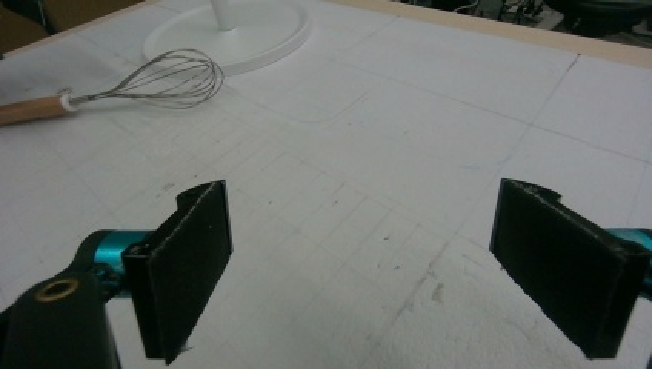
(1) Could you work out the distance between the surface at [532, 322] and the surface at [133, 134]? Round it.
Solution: About 13 inches, straight-line.
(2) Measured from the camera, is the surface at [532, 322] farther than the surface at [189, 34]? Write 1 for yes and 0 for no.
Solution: 0
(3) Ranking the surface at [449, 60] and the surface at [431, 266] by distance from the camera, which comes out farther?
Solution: That's the surface at [449, 60].
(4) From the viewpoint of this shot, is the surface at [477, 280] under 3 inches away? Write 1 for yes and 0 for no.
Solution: 0
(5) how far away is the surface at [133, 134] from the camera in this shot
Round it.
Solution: The camera is 12 inches from the surface at [133, 134].
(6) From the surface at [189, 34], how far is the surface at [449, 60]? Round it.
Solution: Close to 12 inches.
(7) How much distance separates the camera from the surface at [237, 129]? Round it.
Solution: 11 inches, roughly.
